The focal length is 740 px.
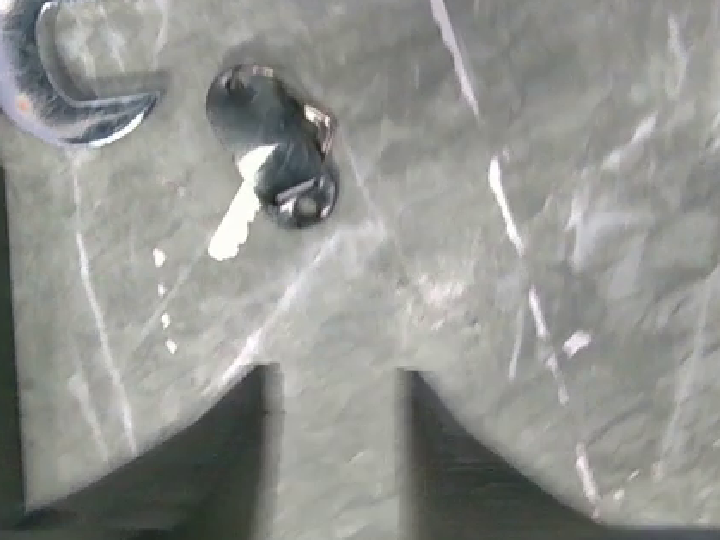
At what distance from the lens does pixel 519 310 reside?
0.726 ft

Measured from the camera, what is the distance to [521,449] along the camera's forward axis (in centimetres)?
24.0

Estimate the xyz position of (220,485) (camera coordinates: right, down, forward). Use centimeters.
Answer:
(-1.6, 2.6, 8.7)

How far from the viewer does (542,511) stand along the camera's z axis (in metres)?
0.079

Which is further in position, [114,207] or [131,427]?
[131,427]

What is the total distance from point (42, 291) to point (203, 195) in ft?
0.204

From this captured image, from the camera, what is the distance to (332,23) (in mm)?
193

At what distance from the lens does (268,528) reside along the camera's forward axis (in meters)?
0.260

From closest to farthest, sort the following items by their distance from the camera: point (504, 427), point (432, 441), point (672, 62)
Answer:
1. point (432, 441)
2. point (672, 62)
3. point (504, 427)

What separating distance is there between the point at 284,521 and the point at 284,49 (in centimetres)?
15.9

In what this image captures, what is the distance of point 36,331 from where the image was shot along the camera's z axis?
0.771 ft

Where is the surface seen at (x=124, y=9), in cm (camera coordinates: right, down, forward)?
(-6.1, -6.8, 19.5)

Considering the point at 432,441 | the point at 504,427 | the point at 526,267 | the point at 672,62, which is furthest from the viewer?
the point at 504,427

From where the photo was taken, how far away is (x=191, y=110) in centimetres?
20.4

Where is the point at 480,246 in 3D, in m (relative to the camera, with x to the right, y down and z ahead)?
(0.035, -0.007, 0.214)

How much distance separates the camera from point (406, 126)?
0.202m

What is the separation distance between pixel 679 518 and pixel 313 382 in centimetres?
13.3

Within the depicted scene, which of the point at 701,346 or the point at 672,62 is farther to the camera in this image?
the point at 701,346

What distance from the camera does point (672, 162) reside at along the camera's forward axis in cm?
20.1

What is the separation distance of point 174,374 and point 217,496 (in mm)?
159

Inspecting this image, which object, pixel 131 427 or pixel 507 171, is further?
pixel 131 427

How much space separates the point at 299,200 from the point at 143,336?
69 millimetres

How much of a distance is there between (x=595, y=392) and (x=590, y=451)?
0.88 inches
